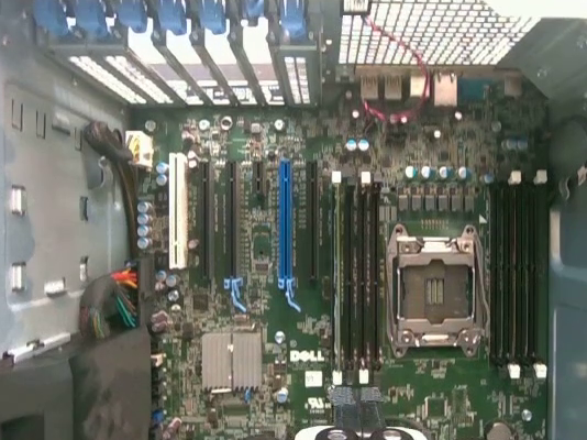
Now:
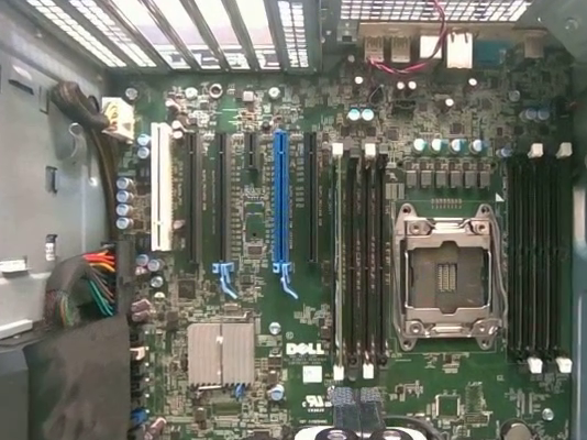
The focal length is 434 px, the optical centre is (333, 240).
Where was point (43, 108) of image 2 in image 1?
[77, 146]
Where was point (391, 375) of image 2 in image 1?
[385, 380]
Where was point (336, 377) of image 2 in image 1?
[335, 382]
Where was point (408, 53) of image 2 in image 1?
[400, 90]
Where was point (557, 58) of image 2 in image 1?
[535, 93]
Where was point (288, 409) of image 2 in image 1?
[292, 410]
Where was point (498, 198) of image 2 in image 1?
[482, 220]
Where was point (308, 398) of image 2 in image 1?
[310, 400]
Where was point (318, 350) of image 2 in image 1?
[318, 357]
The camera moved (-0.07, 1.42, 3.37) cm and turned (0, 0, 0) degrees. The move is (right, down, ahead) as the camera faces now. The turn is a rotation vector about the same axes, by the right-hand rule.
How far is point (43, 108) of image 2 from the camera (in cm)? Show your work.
Match in image 1: (77, 146)
Lens distortion: small
Corrected for the turn = (77, 146) rotated by (0, 0, 0) degrees = (77, 146)
Parallax in y = 146 - 108 = 38 px
Pixels from centre = 146 - 240 = -94 px
Depth = (focal length × move down - pixels from centre × move ahead) / parallax = (434 × 1.42 - (-94) × 3.37) / 38 = (616.28 - (-316.78)) / 38 = 933.06 / 38 = 24.6 cm
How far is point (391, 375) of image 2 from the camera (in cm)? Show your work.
Match in image 1: (385, 380)
Lens distortion: small
Corrected for the turn = (385, 380) rotated by (0, 0, 0) degrees = (385, 380)
Parallax in x = 385 - 391 = -6 px, too small to triangulate
Estimated depth ≈ 31.1 cm
